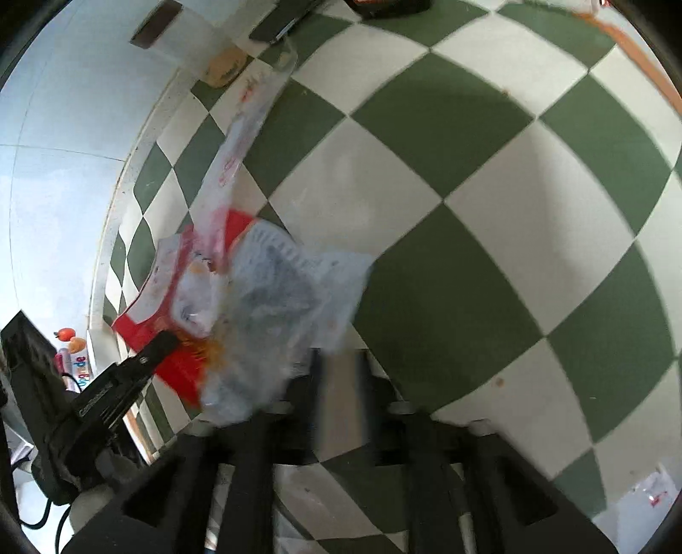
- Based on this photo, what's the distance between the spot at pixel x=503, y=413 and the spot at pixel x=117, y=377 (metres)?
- About 0.302 m
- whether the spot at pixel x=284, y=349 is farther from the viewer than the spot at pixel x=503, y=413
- Yep
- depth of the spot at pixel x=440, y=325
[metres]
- About 0.118 m
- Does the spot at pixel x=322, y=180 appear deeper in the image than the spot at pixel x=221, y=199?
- Nope
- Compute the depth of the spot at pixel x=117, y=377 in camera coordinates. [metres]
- About 0.179 m
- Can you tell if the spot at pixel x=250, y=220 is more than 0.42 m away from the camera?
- Nope
